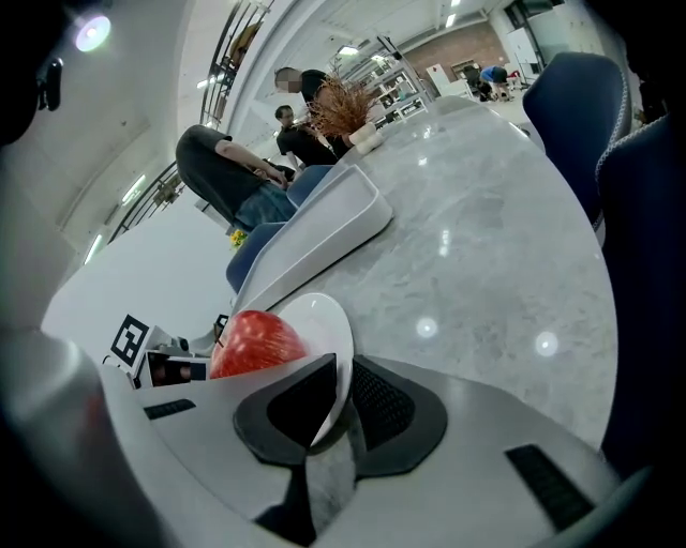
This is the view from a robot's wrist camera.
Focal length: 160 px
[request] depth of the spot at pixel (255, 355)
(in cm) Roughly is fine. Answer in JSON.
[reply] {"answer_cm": 11}
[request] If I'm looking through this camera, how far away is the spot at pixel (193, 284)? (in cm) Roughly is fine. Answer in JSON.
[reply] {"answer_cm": 201}
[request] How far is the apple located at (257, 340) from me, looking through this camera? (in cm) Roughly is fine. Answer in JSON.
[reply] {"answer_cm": 12}
